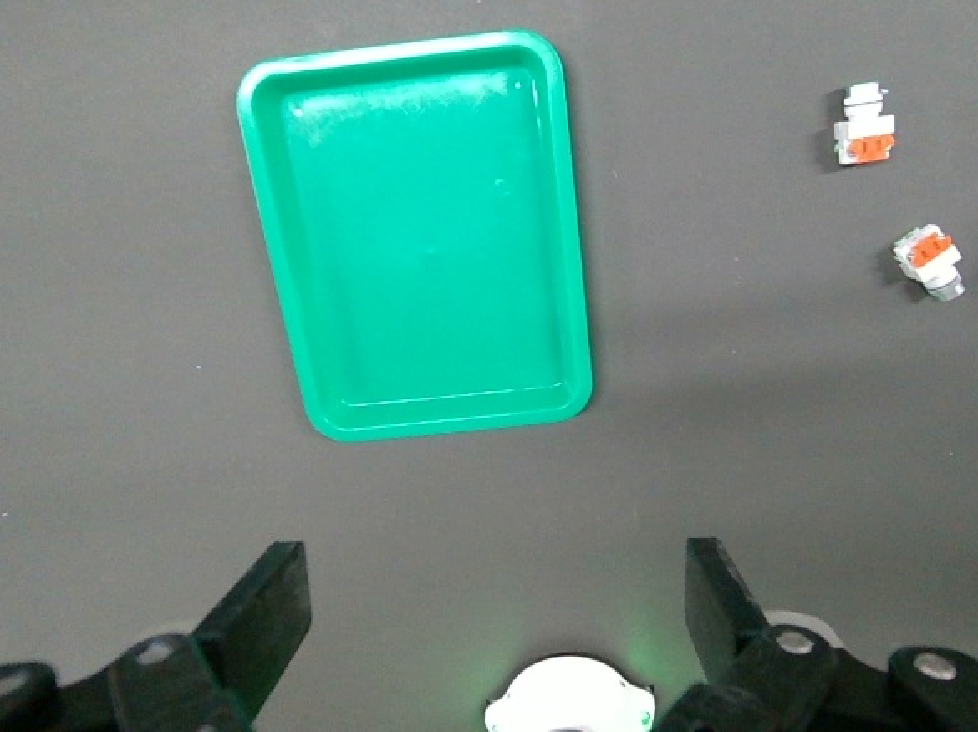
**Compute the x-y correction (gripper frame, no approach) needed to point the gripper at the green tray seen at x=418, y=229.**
left 9.7 centimeters; up 12.1 centimeters

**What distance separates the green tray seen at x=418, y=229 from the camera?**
approximately 57.1 centimeters

